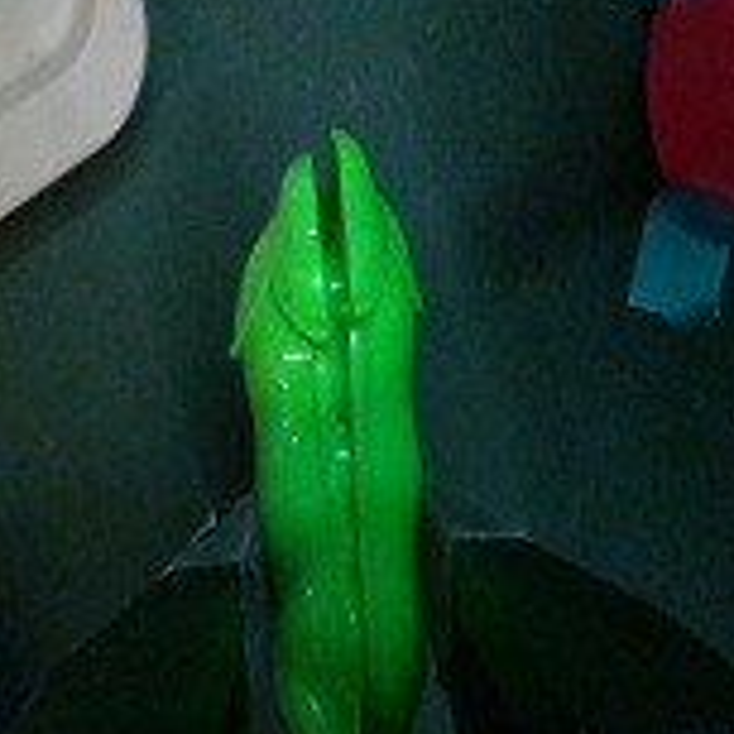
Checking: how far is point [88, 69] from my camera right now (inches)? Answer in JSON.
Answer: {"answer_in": 6.1}
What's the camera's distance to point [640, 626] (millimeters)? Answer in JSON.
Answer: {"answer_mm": 91}
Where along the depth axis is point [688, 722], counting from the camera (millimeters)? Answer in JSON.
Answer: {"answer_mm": 75}
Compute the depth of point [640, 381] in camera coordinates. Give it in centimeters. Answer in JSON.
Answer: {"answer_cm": 19.3}
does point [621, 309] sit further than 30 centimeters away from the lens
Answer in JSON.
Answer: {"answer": false}
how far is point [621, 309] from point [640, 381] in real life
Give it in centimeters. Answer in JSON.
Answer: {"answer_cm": 1.5}
